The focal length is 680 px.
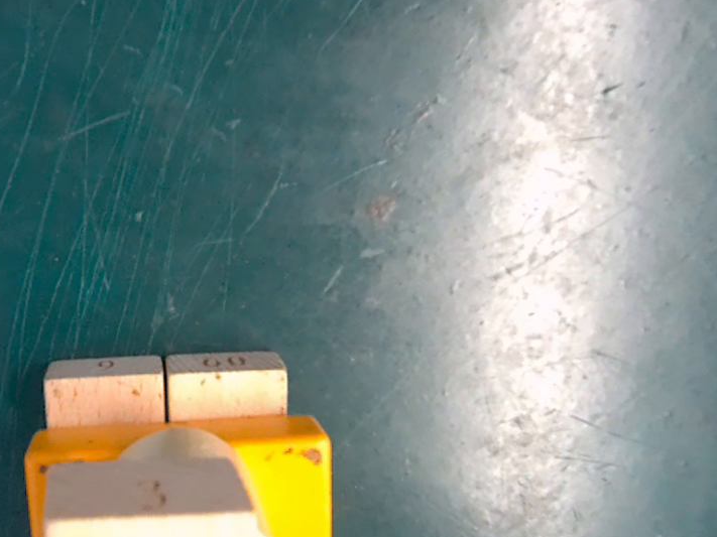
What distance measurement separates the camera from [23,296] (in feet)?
0.451

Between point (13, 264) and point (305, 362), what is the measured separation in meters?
0.070

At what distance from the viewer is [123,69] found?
137 millimetres

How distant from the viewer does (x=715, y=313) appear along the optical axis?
185 mm

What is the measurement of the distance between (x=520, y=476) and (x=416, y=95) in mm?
87

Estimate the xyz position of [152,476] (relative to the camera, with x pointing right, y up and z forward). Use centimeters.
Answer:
(-2.6, -2.5, 8.2)

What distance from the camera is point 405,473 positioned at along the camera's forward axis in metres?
0.170

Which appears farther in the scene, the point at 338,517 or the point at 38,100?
the point at 338,517

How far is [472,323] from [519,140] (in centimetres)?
3.9

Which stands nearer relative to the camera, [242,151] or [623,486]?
[242,151]

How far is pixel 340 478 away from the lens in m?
0.166

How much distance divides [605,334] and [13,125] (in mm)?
140

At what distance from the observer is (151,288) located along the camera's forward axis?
0.146 metres

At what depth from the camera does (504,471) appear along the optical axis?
17.8 cm

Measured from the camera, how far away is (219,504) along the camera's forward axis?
79mm

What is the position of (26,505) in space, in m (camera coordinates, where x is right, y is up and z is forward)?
(-0.077, -0.053, 0.144)

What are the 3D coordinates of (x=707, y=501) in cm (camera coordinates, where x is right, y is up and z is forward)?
(7.8, -5.2, 19.4)

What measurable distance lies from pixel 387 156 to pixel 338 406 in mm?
54

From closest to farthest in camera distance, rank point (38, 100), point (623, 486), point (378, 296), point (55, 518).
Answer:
point (55, 518) < point (38, 100) < point (378, 296) < point (623, 486)

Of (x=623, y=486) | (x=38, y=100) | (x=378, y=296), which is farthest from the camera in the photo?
(x=623, y=486)

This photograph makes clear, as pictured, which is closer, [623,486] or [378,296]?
[378,296]

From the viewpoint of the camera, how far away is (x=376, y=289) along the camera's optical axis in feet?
0.530
